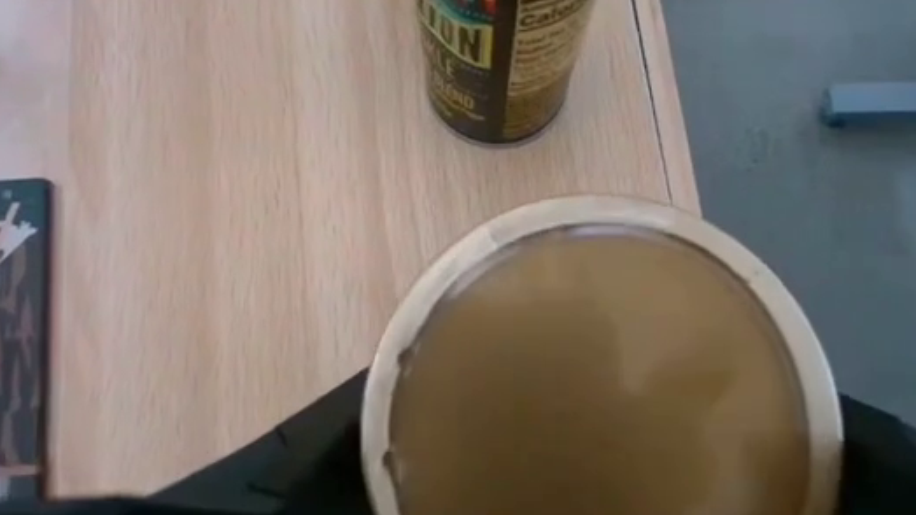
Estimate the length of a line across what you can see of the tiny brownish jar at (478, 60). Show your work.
Real size ≈ 4.3 cm
Endpoints: (426, 60), (575, 60)
Apparent size = 575 - 426 = 149 px
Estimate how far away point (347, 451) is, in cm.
7.2
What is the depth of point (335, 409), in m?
0.081
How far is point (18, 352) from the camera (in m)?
0.305
